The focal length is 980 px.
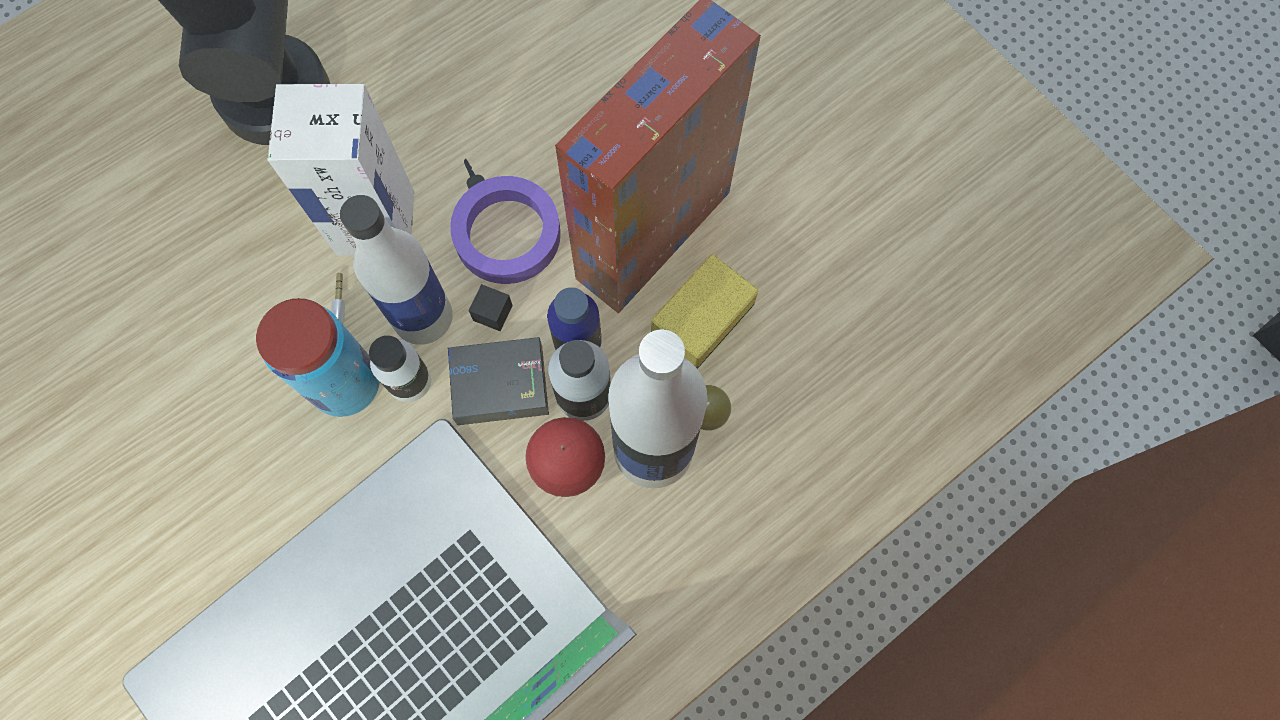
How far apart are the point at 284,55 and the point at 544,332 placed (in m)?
0.376

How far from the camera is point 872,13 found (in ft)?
3.527

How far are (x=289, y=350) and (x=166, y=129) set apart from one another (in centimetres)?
38.9

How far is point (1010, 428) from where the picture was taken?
36.86 inches

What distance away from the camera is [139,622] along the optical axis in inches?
34.60

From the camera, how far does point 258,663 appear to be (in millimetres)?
858

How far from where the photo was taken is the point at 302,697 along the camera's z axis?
849 millimetres

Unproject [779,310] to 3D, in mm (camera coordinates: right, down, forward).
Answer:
(138, -49, 971)

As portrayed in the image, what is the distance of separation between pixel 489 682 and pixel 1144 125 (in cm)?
151.5

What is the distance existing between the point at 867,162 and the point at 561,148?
42.0 cm

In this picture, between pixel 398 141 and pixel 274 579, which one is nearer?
pixel 274 579

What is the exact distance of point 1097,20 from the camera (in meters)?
1.794

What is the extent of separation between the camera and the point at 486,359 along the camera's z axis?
36.38 inches

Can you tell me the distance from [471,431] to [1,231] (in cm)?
52.9

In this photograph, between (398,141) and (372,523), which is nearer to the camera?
(372,523)

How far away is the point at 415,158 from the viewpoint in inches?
40.12

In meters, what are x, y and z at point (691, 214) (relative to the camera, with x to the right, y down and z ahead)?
(0.050, -0.140, 0.943)

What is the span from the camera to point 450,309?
95.7 cm

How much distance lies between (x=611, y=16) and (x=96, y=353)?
63.2 cm

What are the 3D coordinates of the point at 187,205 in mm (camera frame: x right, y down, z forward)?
(-463, -158, 1002)

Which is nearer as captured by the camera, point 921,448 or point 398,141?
point 921,448
